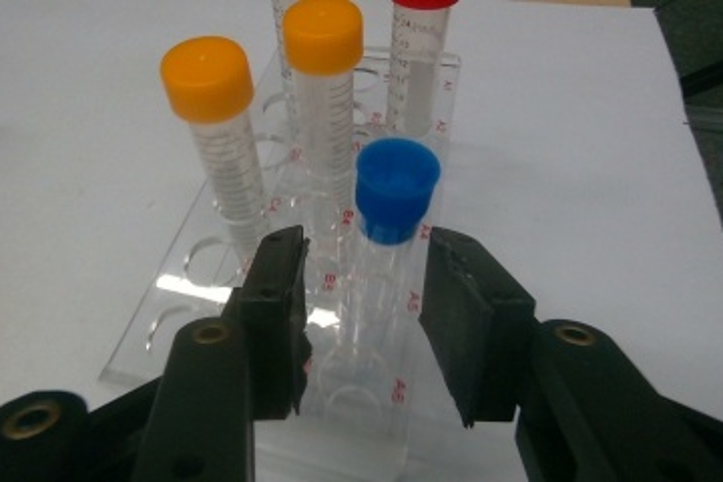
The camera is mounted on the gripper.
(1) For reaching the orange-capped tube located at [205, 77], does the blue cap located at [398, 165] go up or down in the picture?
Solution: up
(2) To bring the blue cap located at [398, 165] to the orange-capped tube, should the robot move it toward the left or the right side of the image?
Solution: left
